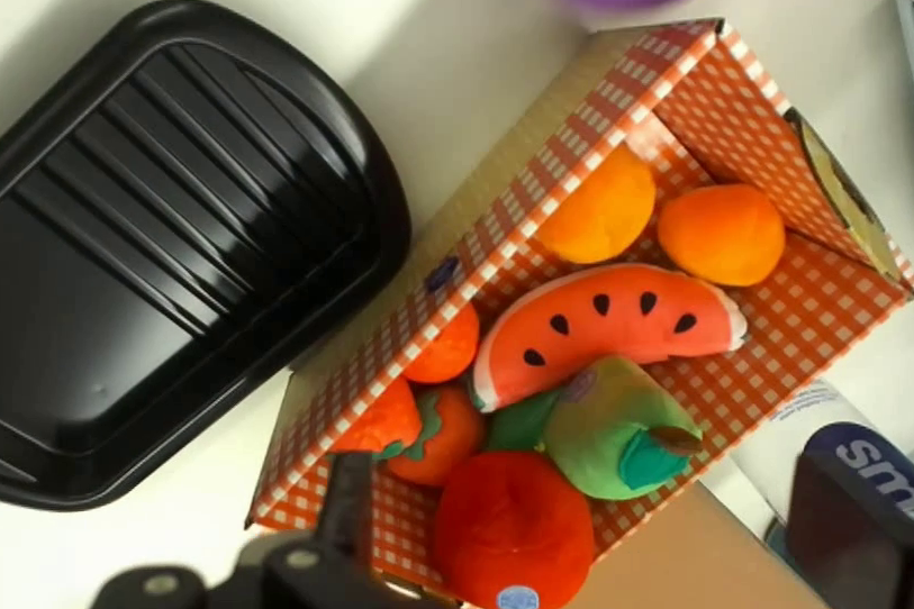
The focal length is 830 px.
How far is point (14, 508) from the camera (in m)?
0.444
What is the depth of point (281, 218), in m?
0.377
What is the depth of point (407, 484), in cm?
44.2
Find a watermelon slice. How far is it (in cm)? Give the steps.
Pixel: (639, 312)
Edge pixels: (477, 355), (724, 293)
Size in the image = sqrt((724 - 477)**2 + (355 - 293)**2) = 255 px
Actual size ~ 12.2 cm
Distance from the camera = focal length * actual size / size in the image = 830 * 12.2 / 255 = 39.7 cm
